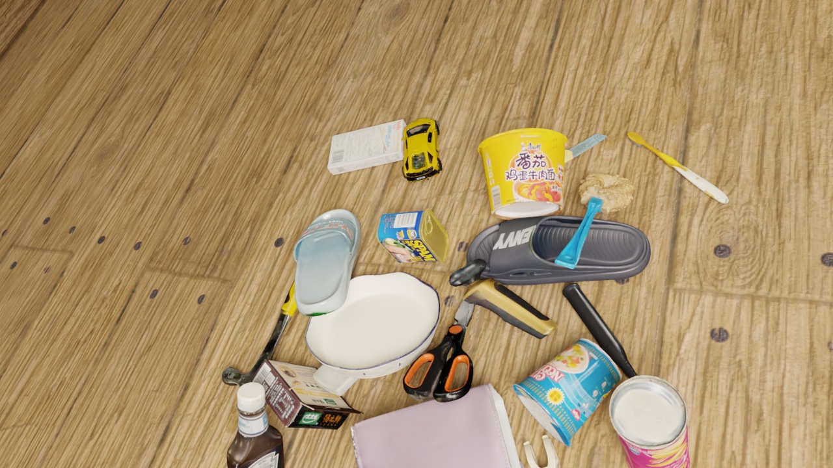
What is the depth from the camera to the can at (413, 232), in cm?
96.0
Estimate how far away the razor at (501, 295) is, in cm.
85.8
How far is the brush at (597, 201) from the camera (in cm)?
83.0
